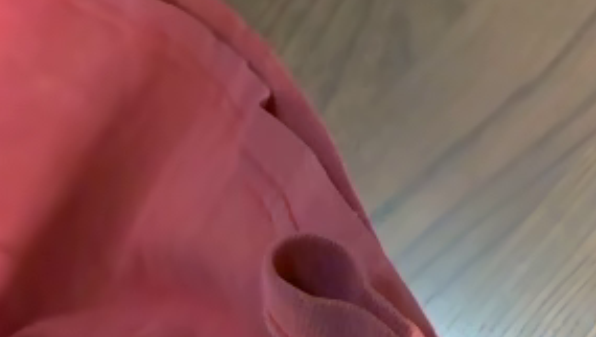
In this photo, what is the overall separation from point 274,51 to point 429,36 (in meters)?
0.073

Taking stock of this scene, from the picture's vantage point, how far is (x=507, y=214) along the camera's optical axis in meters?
0.331

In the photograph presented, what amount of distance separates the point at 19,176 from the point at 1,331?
6.4cm

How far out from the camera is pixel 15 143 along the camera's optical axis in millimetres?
291

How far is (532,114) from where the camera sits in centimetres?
32.7

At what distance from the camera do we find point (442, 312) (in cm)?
33.0

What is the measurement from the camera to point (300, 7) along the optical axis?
308 mm

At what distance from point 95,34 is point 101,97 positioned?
26 mm

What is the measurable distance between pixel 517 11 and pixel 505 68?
0.093 ft

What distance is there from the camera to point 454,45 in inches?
12.54

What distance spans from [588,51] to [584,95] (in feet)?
0.073

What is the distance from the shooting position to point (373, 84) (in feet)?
1.035

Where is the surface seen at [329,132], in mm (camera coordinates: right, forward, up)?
(15, 314, 16)

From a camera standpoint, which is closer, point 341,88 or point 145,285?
point 145,285

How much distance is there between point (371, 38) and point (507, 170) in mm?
94

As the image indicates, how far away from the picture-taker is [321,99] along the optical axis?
0.312 m

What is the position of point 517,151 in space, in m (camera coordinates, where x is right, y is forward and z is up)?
(0.110, 0.328, 0.008)

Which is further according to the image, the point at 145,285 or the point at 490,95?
the point at 490,95

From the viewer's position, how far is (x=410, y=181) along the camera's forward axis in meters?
0.322

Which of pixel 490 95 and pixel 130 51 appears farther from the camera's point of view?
pixel 490 95

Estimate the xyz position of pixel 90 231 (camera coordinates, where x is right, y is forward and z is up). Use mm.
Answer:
(-84, 295, -26)
